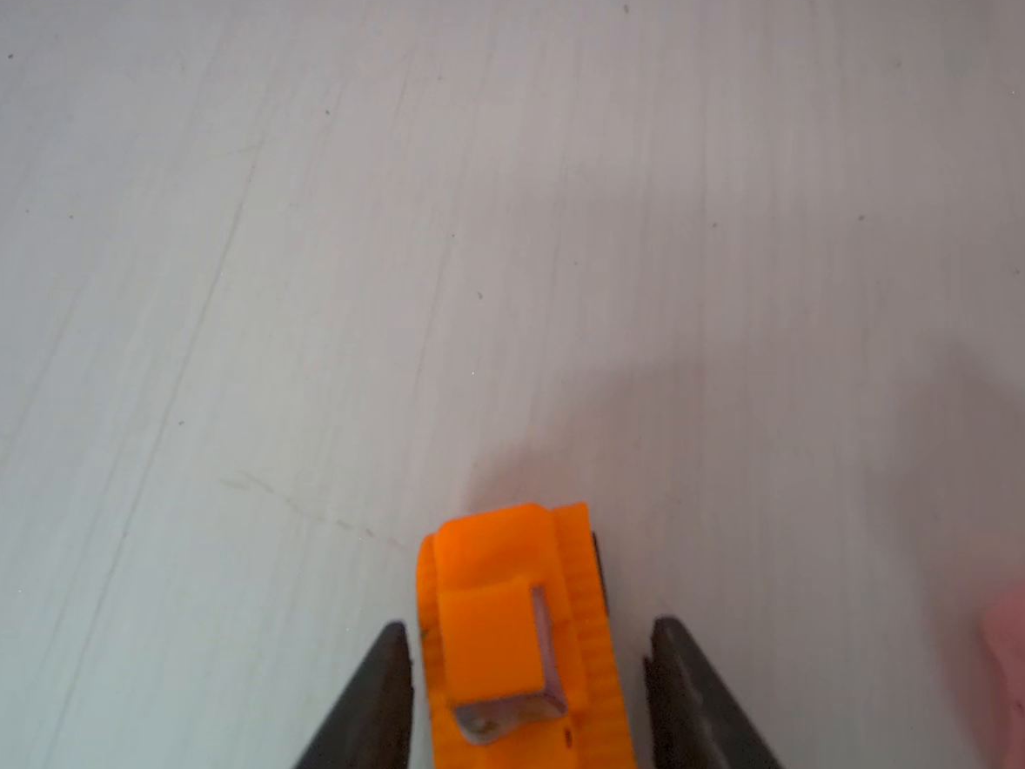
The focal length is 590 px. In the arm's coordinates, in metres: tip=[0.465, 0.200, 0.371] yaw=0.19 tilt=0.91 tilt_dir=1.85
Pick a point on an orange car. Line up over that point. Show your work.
Orange car: pixel (525, 666)
Where the gripper would land: (529, 653)
Gap right in the image ~ 0.002 m
Gap up in the image ~ 0.000 m
Image right, in the arm's axes = (cos(yaw), sin(yaw)) = (cos(0.19), sin(0.19)) = (0.982, 0.189)
Image up, in the arm's axes = (-sin(yaw), cos(yaw)) = (-0.189, 0.982)
Move = gap right * image right + gap up * image up = 0.002 * (0.982, 0.189) + 0.000 * (-0.189, 0.982) = (0.002, 0.000) m
Target = tip + move = (0.465, 0.200) + (0.002, 0.000) = (0.467, 0.200) m
Distance to move = sqrt(0.002**2 + 0.000**2) = 0.002 m
Lined up before the move (within 0.02 m)? 0.002 < 0.02, so yes
